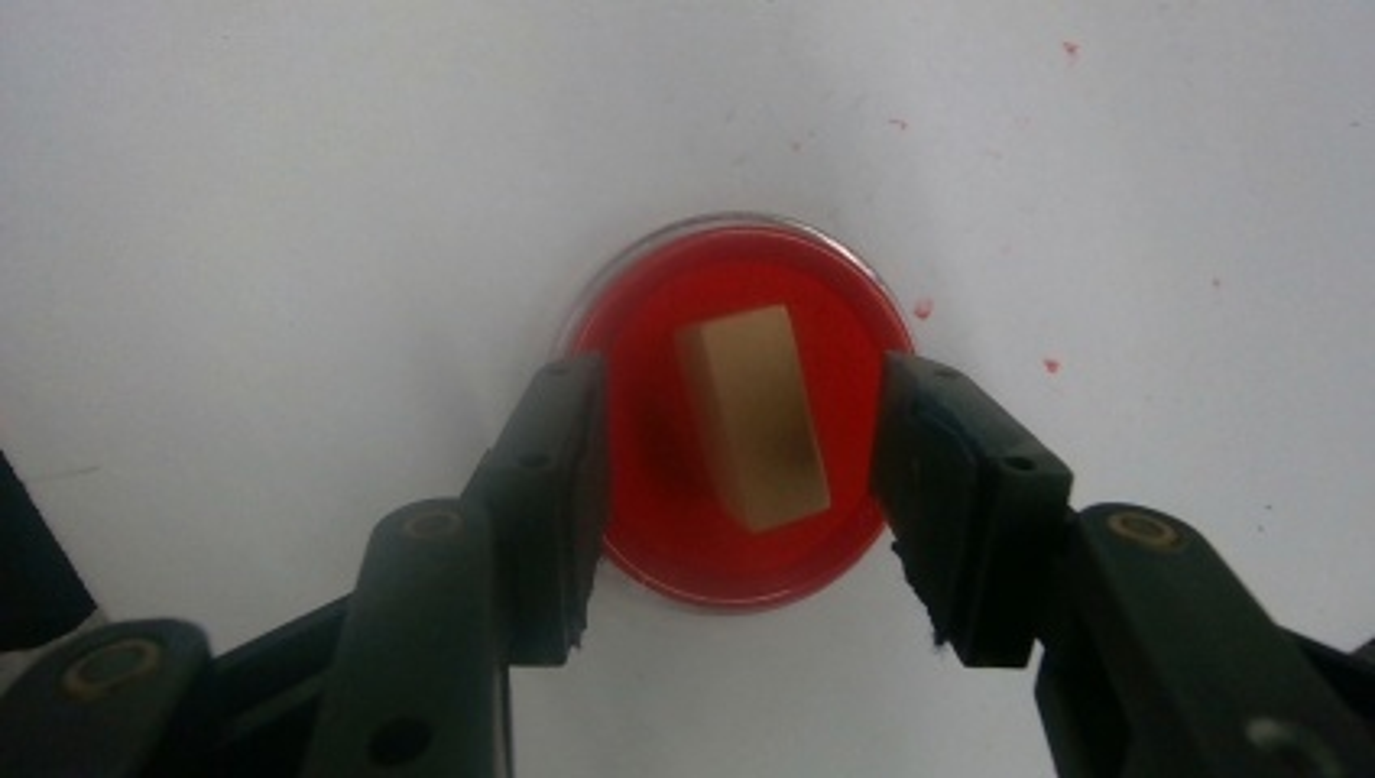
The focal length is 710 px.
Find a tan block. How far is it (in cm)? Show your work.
Location: (753, 410)
Edge pixels: (730, 317), (782, 524)
Apparent span = sqrt((782 - 730)^2 + (524 - 317)^2) = 213 px
Physical span ≈ 3.6 cm
Distance = focal length * physical span / apparent span = 710 * 3.6 / 213 = 12.0 cm
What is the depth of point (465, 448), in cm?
14.2
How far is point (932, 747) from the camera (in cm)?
18.0
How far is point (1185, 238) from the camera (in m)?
0.182
